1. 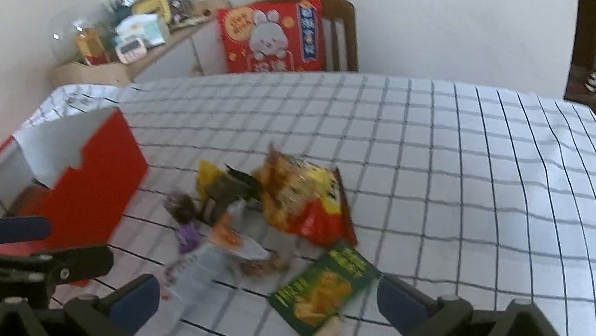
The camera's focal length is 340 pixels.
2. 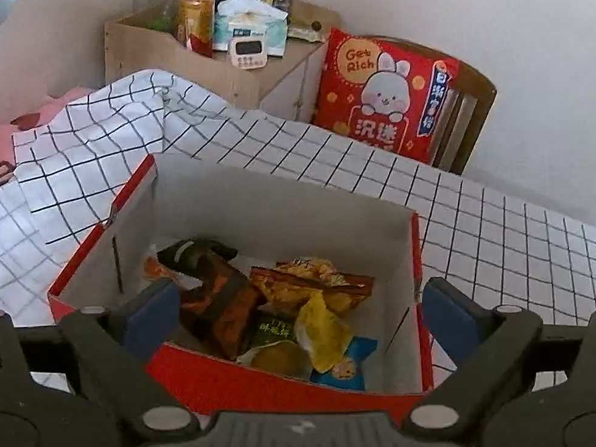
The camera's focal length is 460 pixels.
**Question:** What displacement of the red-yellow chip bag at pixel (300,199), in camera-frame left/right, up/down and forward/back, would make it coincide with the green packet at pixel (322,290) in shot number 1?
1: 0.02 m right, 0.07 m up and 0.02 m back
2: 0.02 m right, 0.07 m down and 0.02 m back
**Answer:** 2

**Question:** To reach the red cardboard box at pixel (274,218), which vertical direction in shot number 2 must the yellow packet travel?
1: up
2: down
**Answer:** 1

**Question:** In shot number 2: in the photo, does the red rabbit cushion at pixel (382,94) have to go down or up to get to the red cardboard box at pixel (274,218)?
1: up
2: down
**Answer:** 2

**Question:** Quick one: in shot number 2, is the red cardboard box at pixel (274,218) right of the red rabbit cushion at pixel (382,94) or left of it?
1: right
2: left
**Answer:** 2

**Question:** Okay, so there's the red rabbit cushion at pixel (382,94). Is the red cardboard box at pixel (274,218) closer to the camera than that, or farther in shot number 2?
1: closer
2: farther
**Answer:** 1

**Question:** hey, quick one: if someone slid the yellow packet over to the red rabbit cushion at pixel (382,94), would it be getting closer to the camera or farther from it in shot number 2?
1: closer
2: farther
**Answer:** 2

